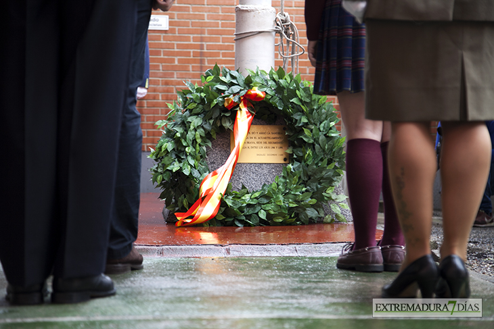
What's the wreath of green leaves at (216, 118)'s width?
roughly 2.4 ft
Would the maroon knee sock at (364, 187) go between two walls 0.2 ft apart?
no
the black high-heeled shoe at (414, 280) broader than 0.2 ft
yes
